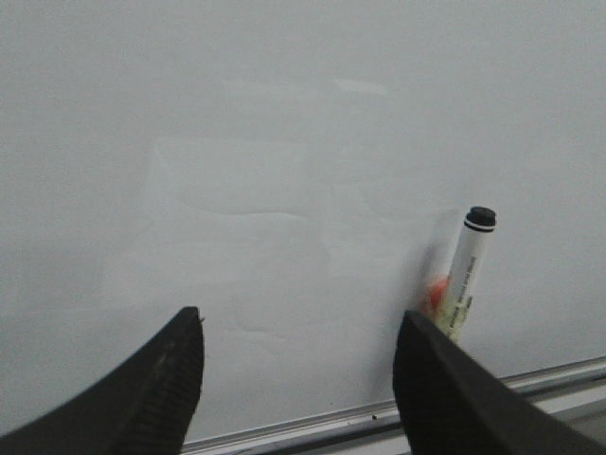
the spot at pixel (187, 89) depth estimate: 18.6 cm
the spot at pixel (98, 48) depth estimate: 16.9 cm
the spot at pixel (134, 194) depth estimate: 19.8 cm
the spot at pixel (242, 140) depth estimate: 20.3 cm
